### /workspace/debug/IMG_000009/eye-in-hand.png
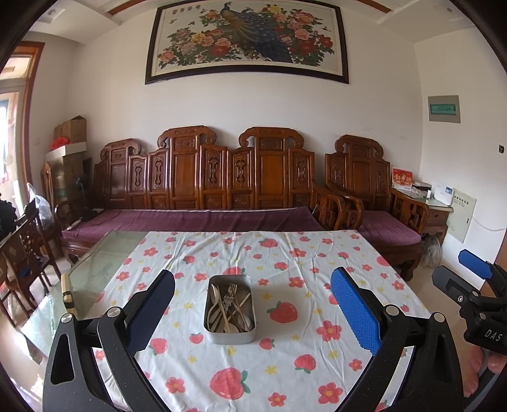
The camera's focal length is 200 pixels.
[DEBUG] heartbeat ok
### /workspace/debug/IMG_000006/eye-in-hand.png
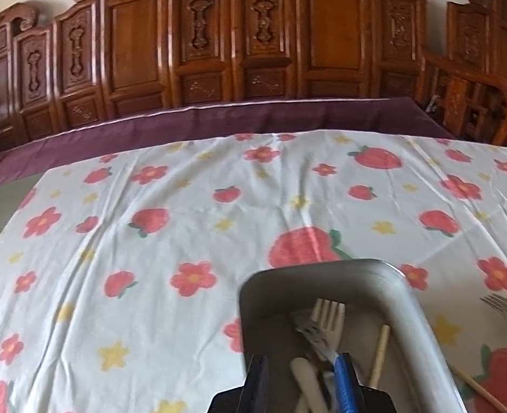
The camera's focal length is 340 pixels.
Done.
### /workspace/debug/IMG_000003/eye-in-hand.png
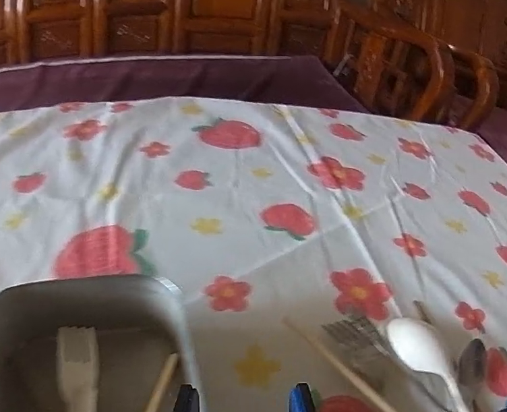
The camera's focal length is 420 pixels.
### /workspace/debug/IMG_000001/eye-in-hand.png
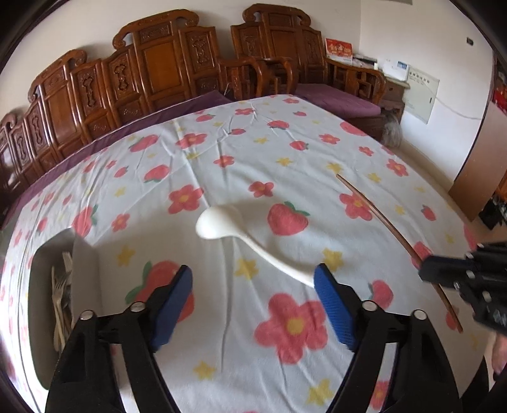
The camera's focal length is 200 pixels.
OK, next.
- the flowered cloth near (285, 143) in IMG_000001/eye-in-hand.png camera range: 35 centimetres.
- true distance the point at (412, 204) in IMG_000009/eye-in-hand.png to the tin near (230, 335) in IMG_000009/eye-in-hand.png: 161 centimetres.
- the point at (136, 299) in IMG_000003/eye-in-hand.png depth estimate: 24 centimetres.
